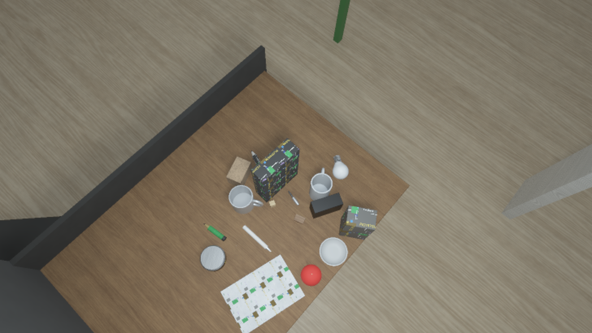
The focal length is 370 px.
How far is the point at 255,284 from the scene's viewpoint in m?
1.206

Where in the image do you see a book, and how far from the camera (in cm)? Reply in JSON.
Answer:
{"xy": [262, 294], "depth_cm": 119.6}

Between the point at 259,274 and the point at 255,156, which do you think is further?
the point at 255,156

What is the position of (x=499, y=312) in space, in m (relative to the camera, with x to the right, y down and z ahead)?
(1.108, 0.794, 1.982)

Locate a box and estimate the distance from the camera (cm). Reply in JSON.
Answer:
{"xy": [239, 171], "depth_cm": 129.6}

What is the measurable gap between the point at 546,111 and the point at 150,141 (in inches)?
97.68

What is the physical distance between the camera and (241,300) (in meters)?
1.187

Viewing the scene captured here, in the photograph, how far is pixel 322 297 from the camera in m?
1.983

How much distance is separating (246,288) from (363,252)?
1.036 metres

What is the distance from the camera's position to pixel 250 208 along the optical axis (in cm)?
128.6

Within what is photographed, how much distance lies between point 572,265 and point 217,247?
2050 millimetres

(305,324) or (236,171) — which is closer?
(236,171)

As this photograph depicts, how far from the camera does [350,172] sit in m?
1.375

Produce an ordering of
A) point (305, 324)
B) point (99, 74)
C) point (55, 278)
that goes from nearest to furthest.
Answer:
point (55, 278) → point (305, 324) → point (99, 74)

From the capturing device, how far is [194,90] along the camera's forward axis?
95.98 inches

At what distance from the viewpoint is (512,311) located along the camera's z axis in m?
1.985

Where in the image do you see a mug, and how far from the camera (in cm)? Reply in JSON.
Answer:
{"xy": [242, 199], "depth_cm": 132.1}

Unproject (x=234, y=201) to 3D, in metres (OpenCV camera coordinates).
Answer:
(-0.221, 0.125, 1.318)

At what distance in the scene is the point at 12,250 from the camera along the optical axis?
1585 millimetres

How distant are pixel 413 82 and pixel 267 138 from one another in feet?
4.898
